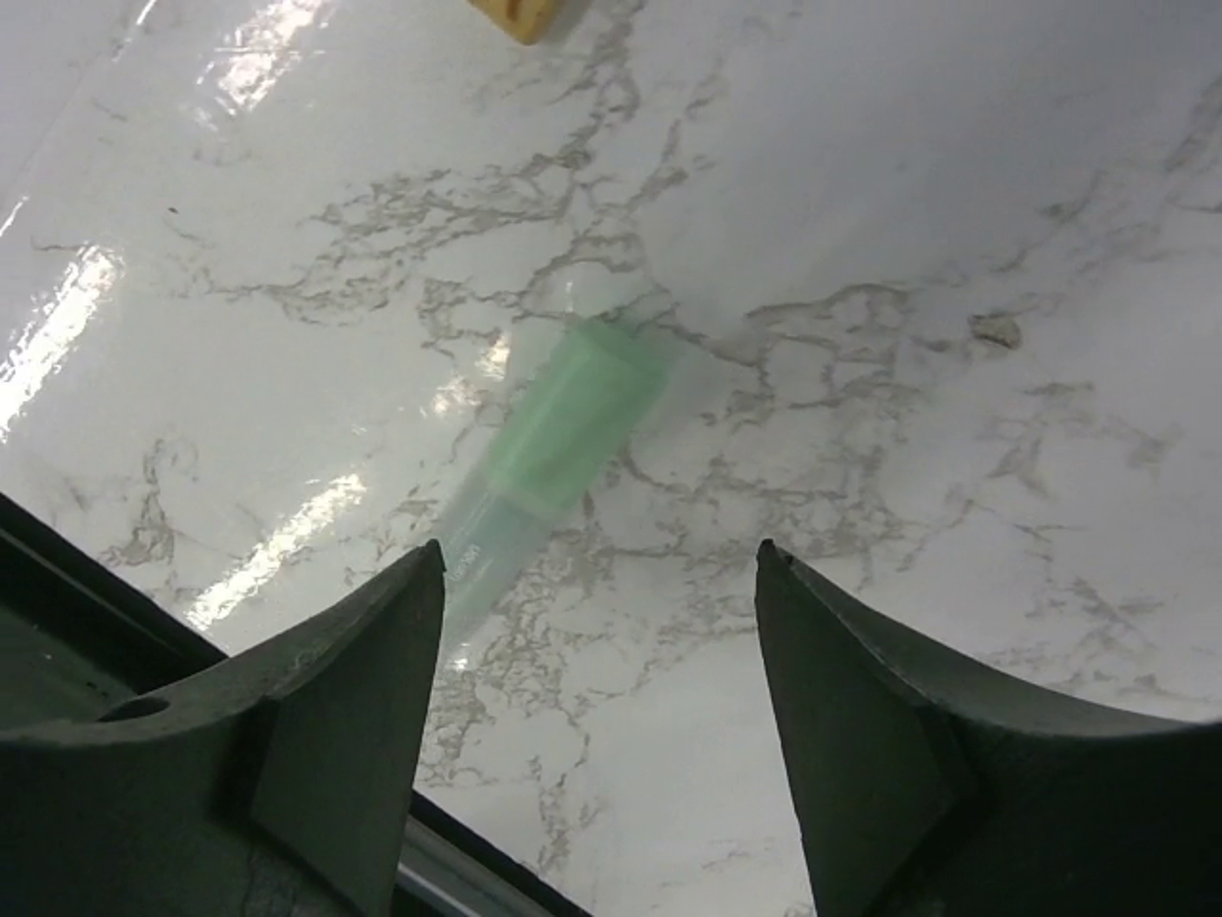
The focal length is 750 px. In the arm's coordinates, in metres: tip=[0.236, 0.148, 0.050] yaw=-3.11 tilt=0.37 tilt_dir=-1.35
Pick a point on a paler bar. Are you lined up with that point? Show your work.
Paler bar: at (556, 449)
Spot straight below the gripper: (610, 466)
Gap right in the picture ≈ -0.011 m
Gap up in the picture ≈ 0.013 m
Picture right, in the arm's axes = (cos(yaw), sin(yaw)) = (cos(-3.11), sin(-3.11)) = (-1.000, -0.032)
Picture up, in the arm's axes = (-sin(yaw), cos(yaw)) = (0.032, -1.000)
Move = gap right × picture right + gap up × picture up = -0.011 × (-1.000, -0.032) + 0.013 × (0.032, -1.000) = (0.011, -0.013) m
New position = tip + move = (0.236, 0.148) + (0.011, -0.013) = (0.247, 0.135) m
Distance to move = √(0.011² + (-0.013)²) = 0.017 m
Lined up (within 0.02 m)? 0.017 < 0.02, so yes
